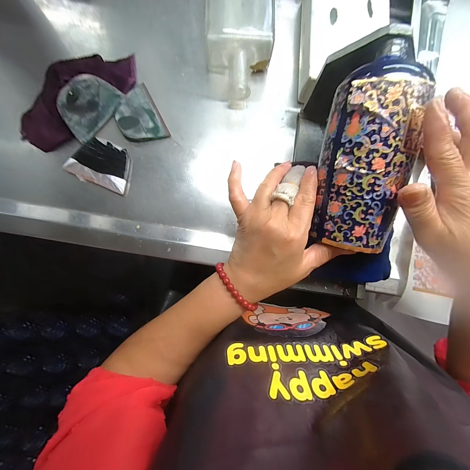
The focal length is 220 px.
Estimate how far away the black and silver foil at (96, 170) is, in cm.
30.5
